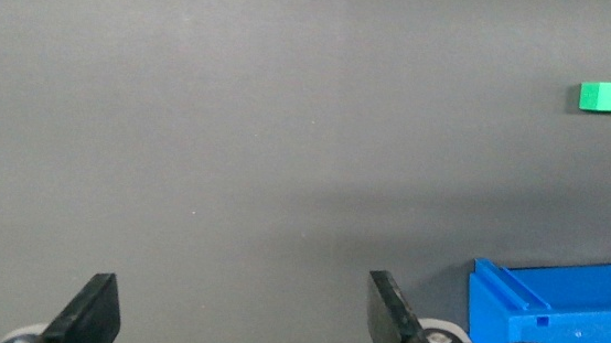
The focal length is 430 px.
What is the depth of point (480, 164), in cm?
58.8
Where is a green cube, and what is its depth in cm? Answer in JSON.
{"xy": [600, 96], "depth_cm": 54.0}
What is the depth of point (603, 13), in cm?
55.5
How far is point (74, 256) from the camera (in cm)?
62.4
